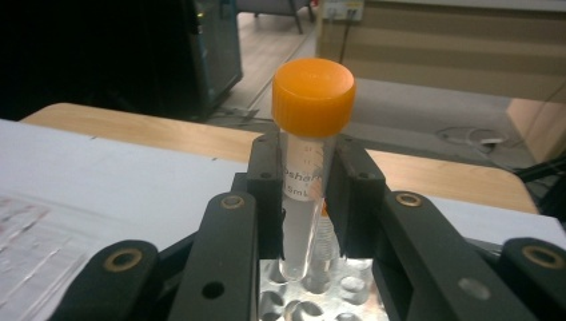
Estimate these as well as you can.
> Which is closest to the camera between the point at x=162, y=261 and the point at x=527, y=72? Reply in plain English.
That would be the point at x=162, y=261.
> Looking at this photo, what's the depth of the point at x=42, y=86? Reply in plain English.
Maybe 1122 millimeters.
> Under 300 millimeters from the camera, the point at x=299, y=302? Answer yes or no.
yes
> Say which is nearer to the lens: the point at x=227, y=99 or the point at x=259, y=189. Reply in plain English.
The point at x=259, y=189 is closest.
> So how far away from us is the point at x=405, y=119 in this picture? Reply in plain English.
Somewhere near 1796 millimeters.
